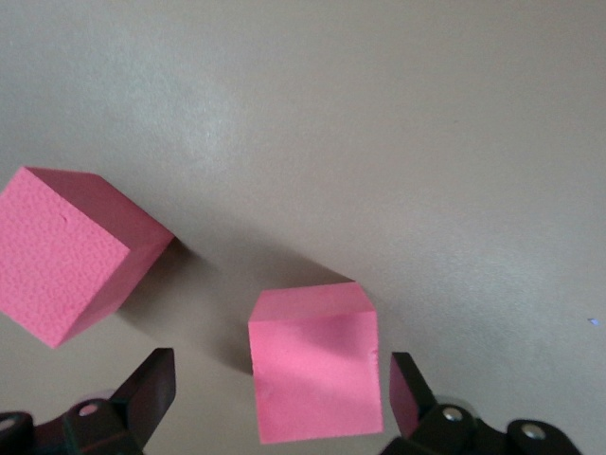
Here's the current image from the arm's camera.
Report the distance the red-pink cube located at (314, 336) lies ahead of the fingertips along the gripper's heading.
Measured along the approach axis, the fingertips are short of the red-pink cube located at (314, 336) by 0.6 cm.

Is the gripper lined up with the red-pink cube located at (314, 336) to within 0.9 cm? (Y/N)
N

